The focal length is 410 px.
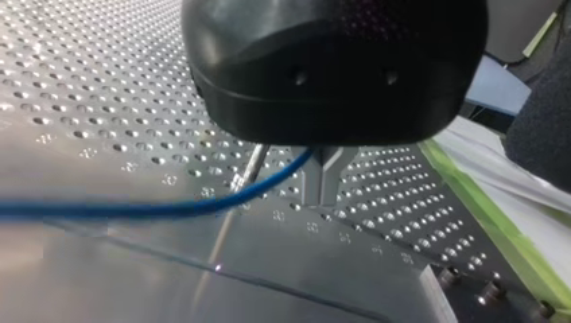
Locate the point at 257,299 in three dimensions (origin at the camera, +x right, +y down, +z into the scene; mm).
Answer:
(-13, 49, 160)

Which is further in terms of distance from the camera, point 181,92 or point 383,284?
point 181,92

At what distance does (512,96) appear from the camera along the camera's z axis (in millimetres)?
1024

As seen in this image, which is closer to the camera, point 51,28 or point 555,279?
point 555,279

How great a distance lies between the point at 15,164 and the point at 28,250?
5.3 cm

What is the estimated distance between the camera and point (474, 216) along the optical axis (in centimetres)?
34.3

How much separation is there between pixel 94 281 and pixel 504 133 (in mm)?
959

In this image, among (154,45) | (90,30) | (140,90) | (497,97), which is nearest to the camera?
(140,90)

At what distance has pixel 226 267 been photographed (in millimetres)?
169

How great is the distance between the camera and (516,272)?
281 millimetres

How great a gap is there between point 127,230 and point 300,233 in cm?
8.7

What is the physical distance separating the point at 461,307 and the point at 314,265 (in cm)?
7.9

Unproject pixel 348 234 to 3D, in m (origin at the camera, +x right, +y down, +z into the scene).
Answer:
(0.033, 0.035, 0.233)

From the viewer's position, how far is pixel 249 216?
0.685 feet

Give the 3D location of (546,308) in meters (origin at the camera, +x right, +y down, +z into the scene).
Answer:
(0.152, 0.080, 0.243)

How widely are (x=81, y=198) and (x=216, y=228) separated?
57 millimetres

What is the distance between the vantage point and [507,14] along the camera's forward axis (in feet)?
3.98

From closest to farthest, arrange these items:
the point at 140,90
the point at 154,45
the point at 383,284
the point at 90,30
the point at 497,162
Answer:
the point at 383,284 → the point at 140,90 → the point at 90,30 → the point at 154,45 → the point at 497,162

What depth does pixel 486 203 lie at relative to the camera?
1.270 feet

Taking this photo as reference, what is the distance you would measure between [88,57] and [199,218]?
7.48 inches

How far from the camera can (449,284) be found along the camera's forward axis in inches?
8.67

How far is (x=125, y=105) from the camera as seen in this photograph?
261mm
